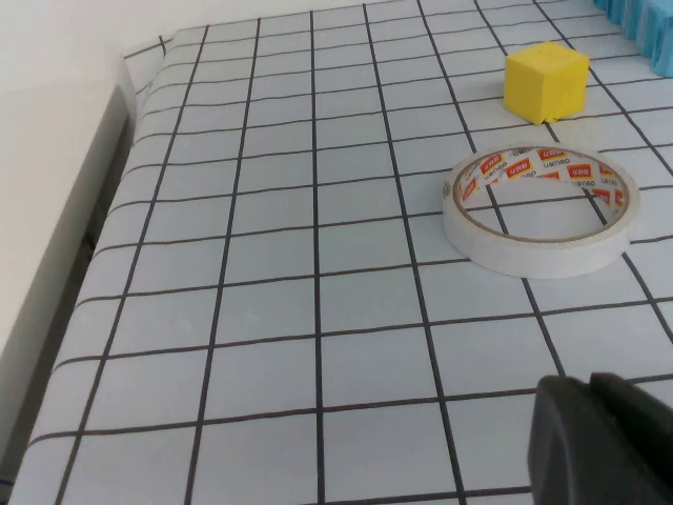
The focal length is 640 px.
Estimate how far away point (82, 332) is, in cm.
32.2
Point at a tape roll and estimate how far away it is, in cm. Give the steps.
Location: (519, 257)
Endpoints: (444, 208), (636, 213)
Size in the image = √((636 - 444)² + (213 - 208)²) = 192 px
Physical size ≈ 9.3 cm
Distance from the camera = focal length · physical size / size in the image = 640 · 9.3 / 192 = 31.0 cm
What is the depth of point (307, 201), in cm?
39.0
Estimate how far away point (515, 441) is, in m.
0.25
